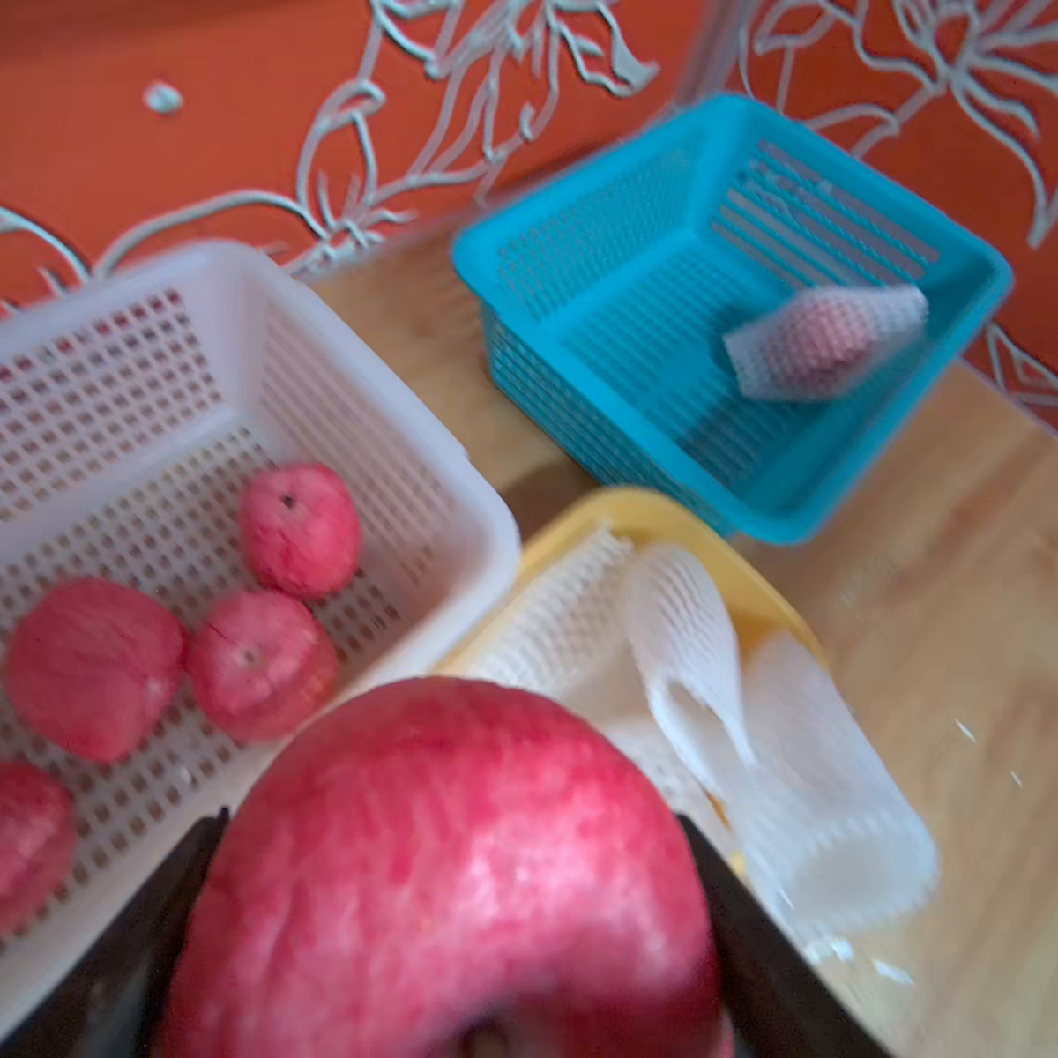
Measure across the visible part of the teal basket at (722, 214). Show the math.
Real span: about 26.5 cm
Edge pixels: (562, 176), (889, 439)
Span in the image = sqrt((889 - 562)^2 + (439 - 176)^2) = 420 px
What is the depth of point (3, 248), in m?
0.367
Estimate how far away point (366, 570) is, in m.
0.365
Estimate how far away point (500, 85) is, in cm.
52.1
